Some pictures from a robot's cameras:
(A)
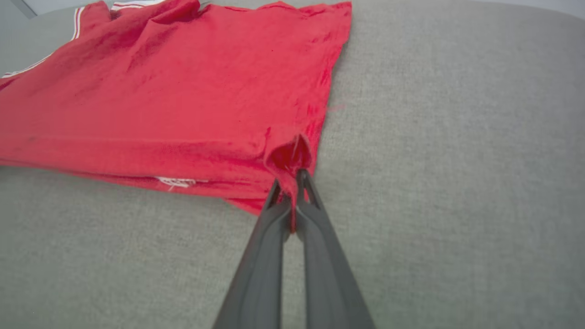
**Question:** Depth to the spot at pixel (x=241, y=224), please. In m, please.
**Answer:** 0.155 metres.

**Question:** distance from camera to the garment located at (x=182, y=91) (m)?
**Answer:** 0.222 metres.

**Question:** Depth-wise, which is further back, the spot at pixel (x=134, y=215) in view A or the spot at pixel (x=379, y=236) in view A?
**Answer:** The spot at pixel (x=134, y=215) in view A.

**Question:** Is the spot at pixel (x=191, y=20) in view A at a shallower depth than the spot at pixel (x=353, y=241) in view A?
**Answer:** No.

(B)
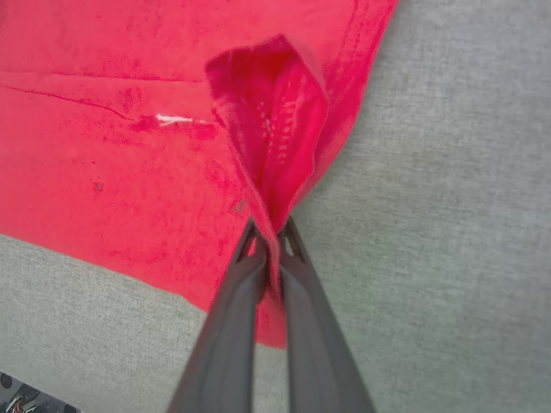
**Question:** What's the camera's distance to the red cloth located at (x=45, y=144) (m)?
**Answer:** 0.140 metres.

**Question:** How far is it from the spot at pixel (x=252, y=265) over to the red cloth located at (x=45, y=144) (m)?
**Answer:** 0.139 metres.

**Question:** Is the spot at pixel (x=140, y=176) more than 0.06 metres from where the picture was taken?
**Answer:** Yes.

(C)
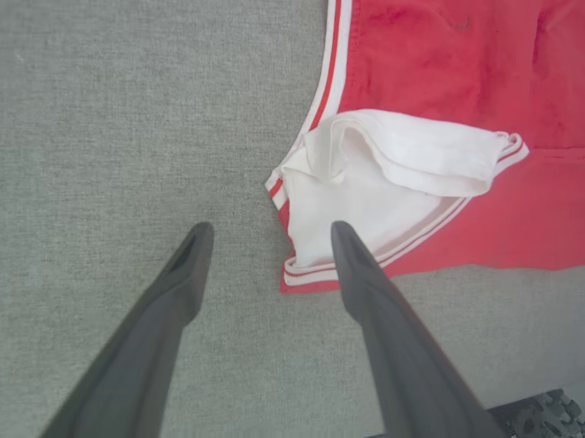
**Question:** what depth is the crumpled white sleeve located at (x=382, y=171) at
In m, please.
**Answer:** 0.158 metres.

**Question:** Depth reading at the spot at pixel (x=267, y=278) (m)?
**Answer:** 0.173 metres.

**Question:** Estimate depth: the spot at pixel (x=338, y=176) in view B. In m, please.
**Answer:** 0.121 metres.

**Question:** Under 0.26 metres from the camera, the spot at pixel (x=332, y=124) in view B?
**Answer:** Yes.

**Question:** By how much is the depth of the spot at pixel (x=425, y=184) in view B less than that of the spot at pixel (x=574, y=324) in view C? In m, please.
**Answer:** 0.128 metres.

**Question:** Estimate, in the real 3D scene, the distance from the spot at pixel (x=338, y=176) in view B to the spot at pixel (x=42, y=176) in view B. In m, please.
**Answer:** 0.153 metres.

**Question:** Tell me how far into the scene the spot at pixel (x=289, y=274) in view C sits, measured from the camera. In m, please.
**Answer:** 0.158 metres.

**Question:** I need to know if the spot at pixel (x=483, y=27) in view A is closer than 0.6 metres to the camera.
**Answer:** Yes.

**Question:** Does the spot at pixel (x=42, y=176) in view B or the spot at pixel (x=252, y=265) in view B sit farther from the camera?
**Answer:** The spot at pixel (x=42, y=176) in view B.

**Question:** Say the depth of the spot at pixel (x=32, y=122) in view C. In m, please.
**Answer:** 0.146 metres.

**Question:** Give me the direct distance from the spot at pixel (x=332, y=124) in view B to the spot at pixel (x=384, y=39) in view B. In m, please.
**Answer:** 0.043 metres.

